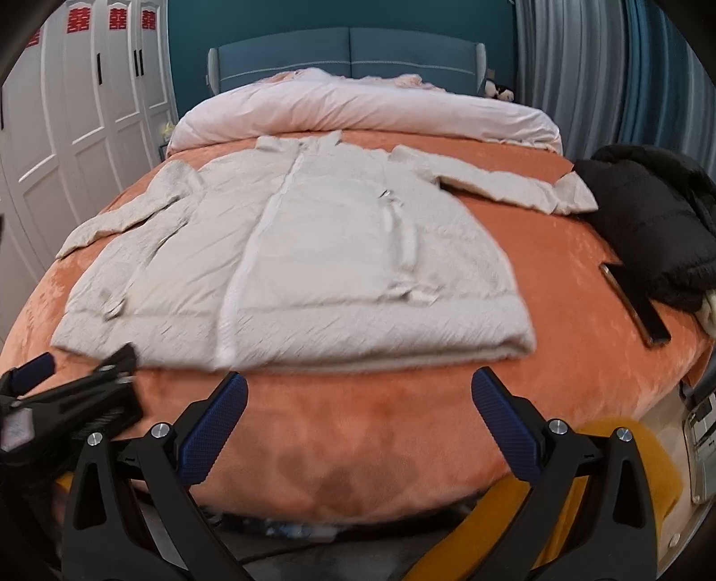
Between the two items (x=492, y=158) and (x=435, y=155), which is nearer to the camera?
(x=435, y=155)

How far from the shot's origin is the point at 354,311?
0.184 metres

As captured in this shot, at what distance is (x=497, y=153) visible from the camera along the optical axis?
2.322 feet

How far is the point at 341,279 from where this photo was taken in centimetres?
21.1

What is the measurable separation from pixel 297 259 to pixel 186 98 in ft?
7.303

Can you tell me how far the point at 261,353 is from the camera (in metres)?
0.174

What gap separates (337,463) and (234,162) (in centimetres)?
61.9

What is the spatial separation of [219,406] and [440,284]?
0.568 ft

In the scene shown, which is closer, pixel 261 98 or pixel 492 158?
pixel 492 158

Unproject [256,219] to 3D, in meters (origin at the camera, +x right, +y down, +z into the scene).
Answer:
(-0.118, -0.084, 0.301)

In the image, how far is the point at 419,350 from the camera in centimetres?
17.4

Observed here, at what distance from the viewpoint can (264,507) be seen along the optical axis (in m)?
0.127

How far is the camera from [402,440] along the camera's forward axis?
161 mm

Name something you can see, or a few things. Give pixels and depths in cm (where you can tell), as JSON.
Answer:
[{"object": "orange blanket", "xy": [559, 286], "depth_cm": 25.5}, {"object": "phone", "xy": [635, 304]}]

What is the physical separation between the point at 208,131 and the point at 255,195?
81.6 cm

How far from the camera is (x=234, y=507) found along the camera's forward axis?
12.4 cm

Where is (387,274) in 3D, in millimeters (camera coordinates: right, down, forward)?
(24, -13, 214)

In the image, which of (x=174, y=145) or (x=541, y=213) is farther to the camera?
(x=174, y=145)
